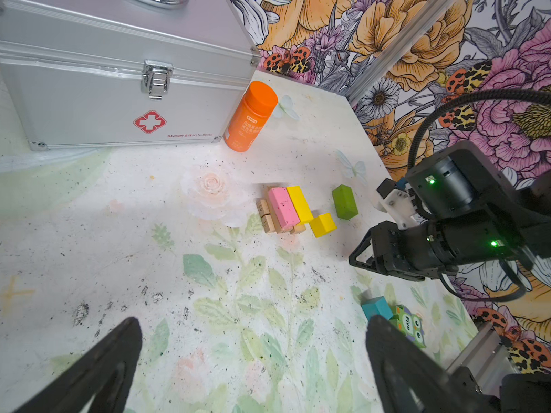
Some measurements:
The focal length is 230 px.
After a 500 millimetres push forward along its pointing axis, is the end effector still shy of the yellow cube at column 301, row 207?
Nope.
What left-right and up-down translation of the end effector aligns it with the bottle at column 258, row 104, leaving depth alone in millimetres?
8 millimetres right and 50 millimetres up.
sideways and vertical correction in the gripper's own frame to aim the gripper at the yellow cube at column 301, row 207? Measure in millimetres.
79 millimetres right and 94 millimetres down.
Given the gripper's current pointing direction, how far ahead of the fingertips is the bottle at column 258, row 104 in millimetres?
313 millimetres.
